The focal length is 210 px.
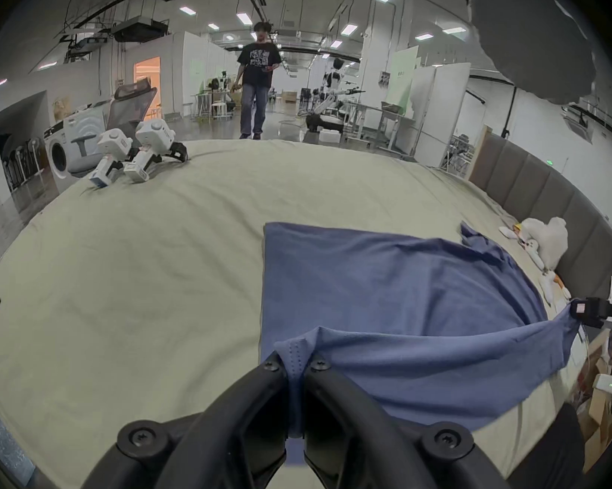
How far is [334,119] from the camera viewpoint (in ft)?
11.125

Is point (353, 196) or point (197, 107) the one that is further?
point (197, 107)

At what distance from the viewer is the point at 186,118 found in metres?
4.722

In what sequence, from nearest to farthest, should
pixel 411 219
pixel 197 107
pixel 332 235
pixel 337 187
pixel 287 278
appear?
1. pixel 287 278
2. pixel 332 235
3. pixel 411 219
4. pixel 337 187
5. pixel 197 107

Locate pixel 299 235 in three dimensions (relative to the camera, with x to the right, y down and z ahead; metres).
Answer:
(-0.010, -0.015, 0.342)

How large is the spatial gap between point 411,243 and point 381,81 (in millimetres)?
5837

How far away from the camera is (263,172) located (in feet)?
1.822

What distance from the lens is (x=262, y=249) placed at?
31.2cm

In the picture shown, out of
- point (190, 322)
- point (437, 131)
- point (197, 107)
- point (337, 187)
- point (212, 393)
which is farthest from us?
point (197, 107)

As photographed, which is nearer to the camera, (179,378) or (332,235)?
(179,378)

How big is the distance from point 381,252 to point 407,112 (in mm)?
3792

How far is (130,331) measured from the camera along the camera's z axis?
0.174 m

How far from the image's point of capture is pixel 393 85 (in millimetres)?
3118

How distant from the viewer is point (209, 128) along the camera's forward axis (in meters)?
3.645

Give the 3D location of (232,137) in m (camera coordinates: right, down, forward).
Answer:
(-1.196, -1.812, 3.117)

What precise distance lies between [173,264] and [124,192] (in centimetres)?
37.9

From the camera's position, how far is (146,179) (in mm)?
484

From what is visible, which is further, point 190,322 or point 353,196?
point 353,196

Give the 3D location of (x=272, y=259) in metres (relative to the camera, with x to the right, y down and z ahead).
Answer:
(-0.048, 0.021, 0.293)

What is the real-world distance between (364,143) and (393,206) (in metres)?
3.607

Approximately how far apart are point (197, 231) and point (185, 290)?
0.416 feet

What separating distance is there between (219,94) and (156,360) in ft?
21.085

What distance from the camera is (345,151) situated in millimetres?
879
